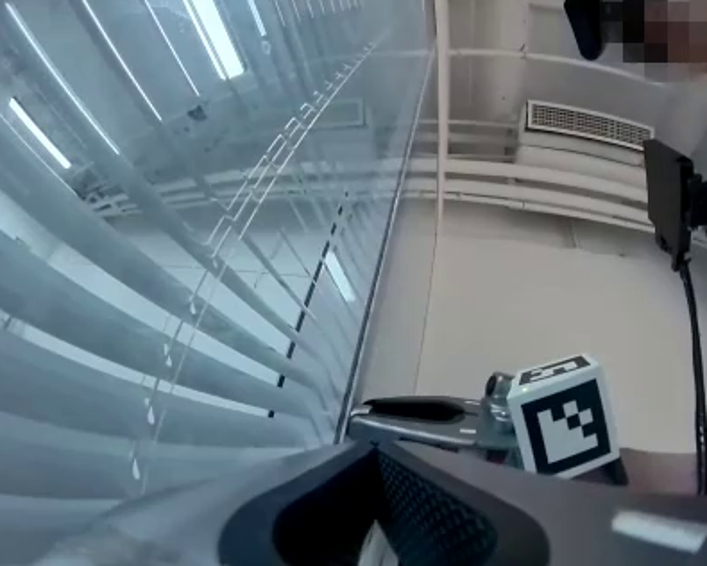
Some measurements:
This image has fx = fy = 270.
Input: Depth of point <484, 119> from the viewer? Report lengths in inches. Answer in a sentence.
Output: The estimated depth of point <484, 119> from the camera is 67.5 in.
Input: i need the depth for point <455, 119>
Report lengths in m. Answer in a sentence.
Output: Point <455, 119> has a depth from the camera of 1.803 m.
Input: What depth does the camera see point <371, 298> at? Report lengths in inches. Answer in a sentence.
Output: In this image, the depth of point <371, 298> is roughly 10.5 in.
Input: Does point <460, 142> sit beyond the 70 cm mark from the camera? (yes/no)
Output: yes
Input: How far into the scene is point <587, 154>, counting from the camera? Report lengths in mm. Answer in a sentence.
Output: The camera sees point <587, 154> at a depth of 1278 mm.
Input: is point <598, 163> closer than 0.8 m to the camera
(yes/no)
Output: no
